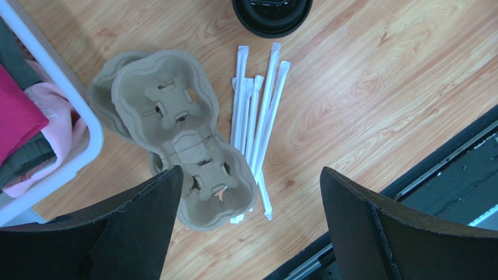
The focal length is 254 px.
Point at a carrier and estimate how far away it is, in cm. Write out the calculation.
Pixel: (176, 128)
Endpoints: (128, 51), (222, 225)
Size in the image = sqrt((222 - 128)**2 + (225 - 51)**2) = 198 px
Real size ~ 24.0 cm
Distance from the camera = focal length * real size / size in the image = 254 * 24.0 / 198 = 30.8 cm
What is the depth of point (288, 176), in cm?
41.6
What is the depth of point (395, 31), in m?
0.373
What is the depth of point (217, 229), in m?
0.431
